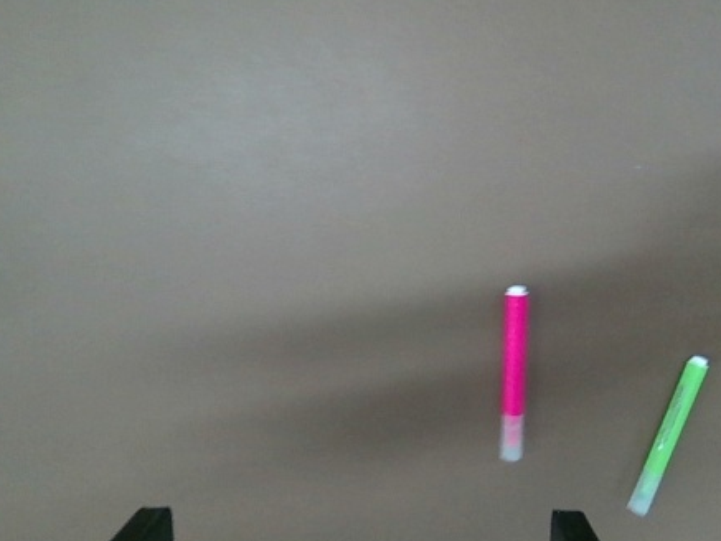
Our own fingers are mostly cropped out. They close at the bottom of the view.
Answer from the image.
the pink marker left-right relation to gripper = Right.
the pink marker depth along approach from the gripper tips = 12.3 inches.
